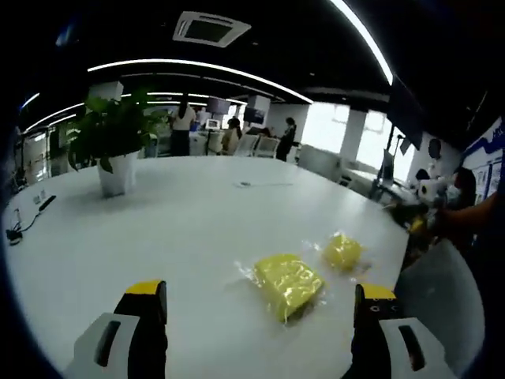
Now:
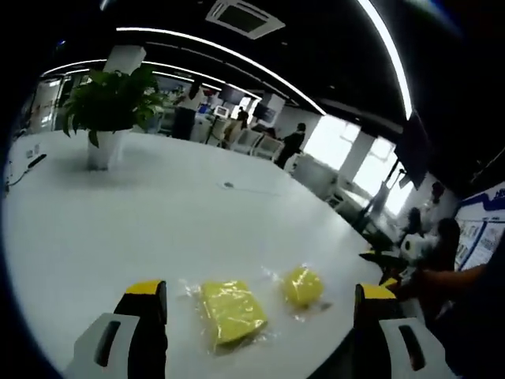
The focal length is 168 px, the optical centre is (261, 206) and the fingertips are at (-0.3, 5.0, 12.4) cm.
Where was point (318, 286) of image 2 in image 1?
[357, 248]
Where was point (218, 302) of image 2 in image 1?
[277, 275]
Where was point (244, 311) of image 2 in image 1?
[302, 279]
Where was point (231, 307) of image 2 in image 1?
[289, 277]
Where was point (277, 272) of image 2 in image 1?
[317, 243]
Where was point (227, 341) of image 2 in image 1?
[294, 309]
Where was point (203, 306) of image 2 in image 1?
[263, 282]
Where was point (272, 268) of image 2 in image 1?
[311, 241]
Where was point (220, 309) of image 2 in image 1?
[280, 281]
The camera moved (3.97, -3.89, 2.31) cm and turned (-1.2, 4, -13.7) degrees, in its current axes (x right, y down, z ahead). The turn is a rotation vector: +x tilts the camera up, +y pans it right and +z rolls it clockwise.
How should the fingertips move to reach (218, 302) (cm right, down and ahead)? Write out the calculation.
Same point in image 1: (277, 275)
Lens distortion: too large to triangulate
Estimated depth ≈ 18.8 cm
Right of the camera ≈ -5.5 cm
Down from the camera ≈ 12.6 cm
From the fingertips = (right, down, depth) − fingertips = (-5.5, 12.6, 18.8) − (-0.3, 5.0, 12.4) = (-5.2, 7.6, 6.4) cm
Between the fingers? no
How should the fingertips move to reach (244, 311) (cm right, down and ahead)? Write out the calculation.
Same point in image 1: (302, 279)
Lens distortion: too large to triangulate
Estimated depth ≈ 19.3 cm
Right of the camera ≈ -2.3 cm
Down from the camera ≈ 14.2 cm
From the fingertips = (right, down, depth) − fingertips = (-2.3, 14.2, 19.3) − (-0.3, 5.0, 12.4) = (-2.0, 9.2, 6.9) cm
Between the fingers? no
